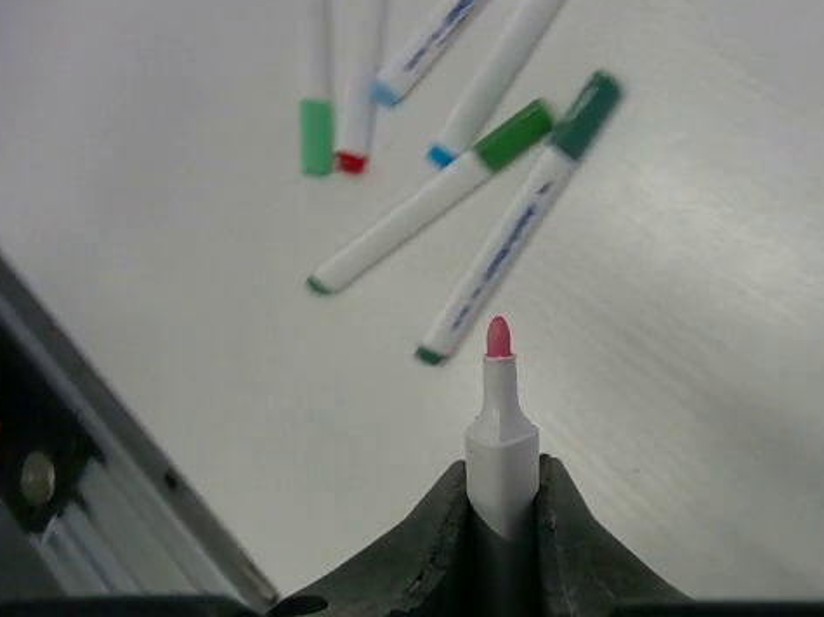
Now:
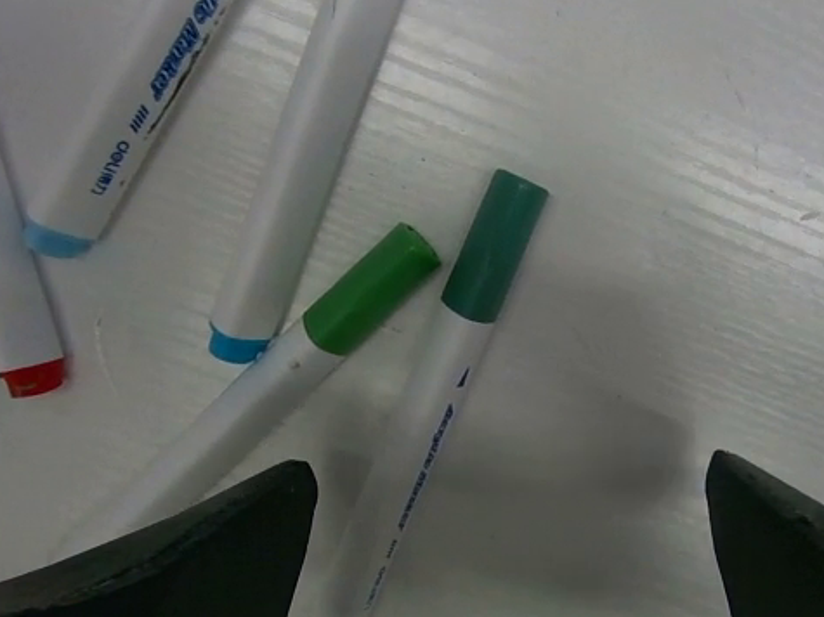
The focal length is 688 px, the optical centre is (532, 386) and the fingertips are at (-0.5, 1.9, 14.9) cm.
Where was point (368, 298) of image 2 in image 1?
[508, 133]
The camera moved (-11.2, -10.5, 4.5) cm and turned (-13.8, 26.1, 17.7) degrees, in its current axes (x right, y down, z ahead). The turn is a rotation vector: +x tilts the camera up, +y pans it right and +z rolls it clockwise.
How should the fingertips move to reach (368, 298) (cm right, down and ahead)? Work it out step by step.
Same point in image 1: (508, 133)
Lens distortion: small
Without the rotation = (508, 133) rotated by (13.8, -26.1, -17.7) degrees = (-2, -61)
Shift in x = -2 - 368 = -370 px
Pixels from centre = -2 - 532 = -534 px
Depth = (focal length · move right - pixels from centre · move ahead) / shift = (688 · (-11.2) - (-534) · 4.5) / (-370) = (-7705.6 - (-2403)) / (-370) = -5302.6 / (-370) = 14.3 cm
Right of the camera = (x - centre x) · depth / focal length = (368 - 532) · 14.3 / 688 = -3.4 cm
Down from the camera = (y - centre y) · depth / focal length = (298 - 386) · 14.3 / 688 = -1.8 cm
Offset = (right, down, depth) - fingertips = (-3.4, -1.8, 14.3) - (-0.5, 1.9, 14.9) = (-2.9, -3.7, -0.6) cm
Between the fingers? no
